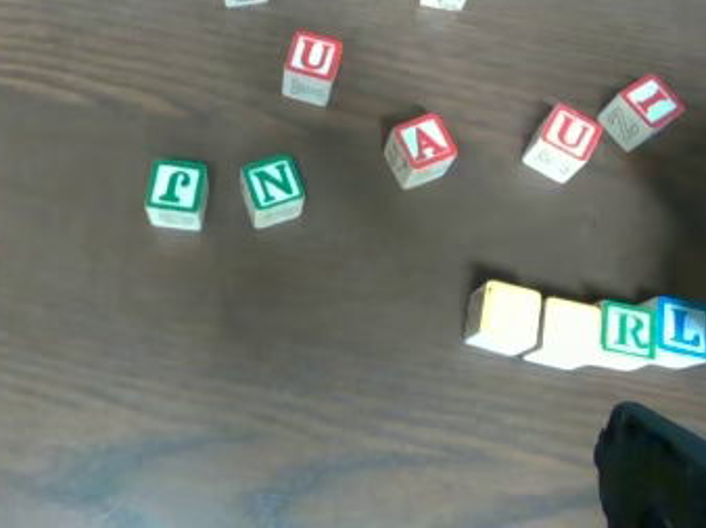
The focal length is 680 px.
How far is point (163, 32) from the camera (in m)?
0.446
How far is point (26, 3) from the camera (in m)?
0.449
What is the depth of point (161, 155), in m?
0.413
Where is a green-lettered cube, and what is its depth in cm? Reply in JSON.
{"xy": [176, 195], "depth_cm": 37.2}
